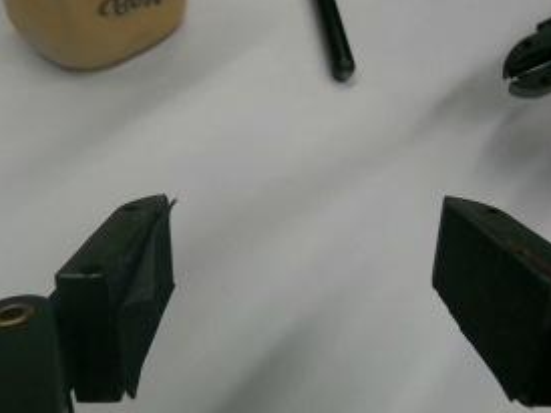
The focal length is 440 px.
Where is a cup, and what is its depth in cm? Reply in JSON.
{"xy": [95, 9], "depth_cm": 18.0}
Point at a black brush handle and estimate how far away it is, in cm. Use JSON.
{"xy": [330, 25], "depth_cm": 22.6}
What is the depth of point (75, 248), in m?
0.161
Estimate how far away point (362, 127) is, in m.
0.206
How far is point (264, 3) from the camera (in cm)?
24.9
